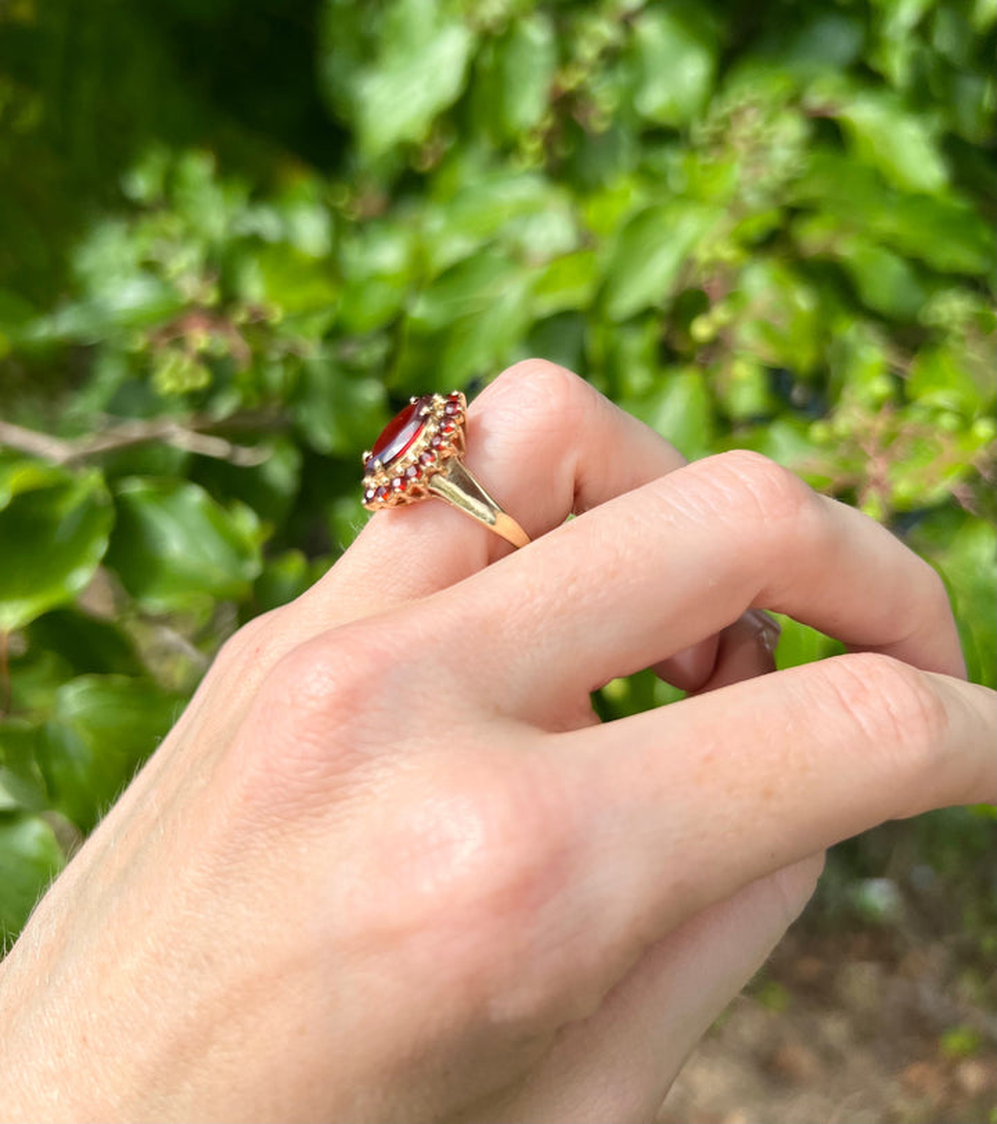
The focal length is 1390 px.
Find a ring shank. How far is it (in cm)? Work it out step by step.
Pixel: (474, 501)
Edges: (439, 471), (525, 544)
Span in pixels = sqrt((525 - 439)^2 + (544 - 471)^2) = 113 px
Physical span: about 1.2 cm
Distance = focal length * physical span / span in pixels = 1390 * 1.2 / 113 = 14.8 cm
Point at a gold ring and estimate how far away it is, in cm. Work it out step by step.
Pixel: (431, 464)
Edges: (385, 427), (525, 544)
Span in pixels = sqrt((525 - 385)^2 + (544 - 427)^2) = 182 px
Physical span: about 1.9 cm
Distance = focal length * physical span / span in pixels = 1390 * 1.9 / 182 = 14.5 cm
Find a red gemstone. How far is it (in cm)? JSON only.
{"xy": [400, 432], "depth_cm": 14.5}
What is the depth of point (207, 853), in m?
0.13
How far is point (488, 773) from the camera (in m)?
0.12
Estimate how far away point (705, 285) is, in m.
0.20
